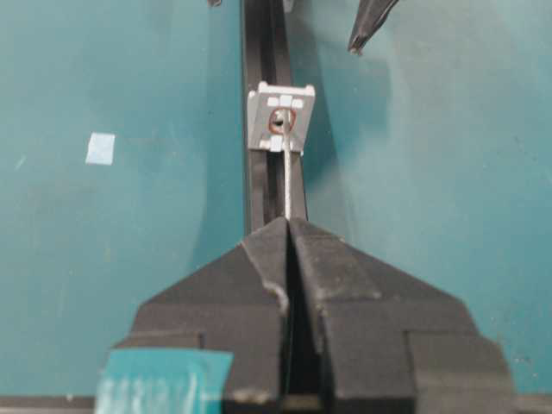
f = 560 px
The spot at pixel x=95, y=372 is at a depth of 183mm.
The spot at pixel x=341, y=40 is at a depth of 324mm.
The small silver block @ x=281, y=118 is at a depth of 194mm.
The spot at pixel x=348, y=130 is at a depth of 276mm.
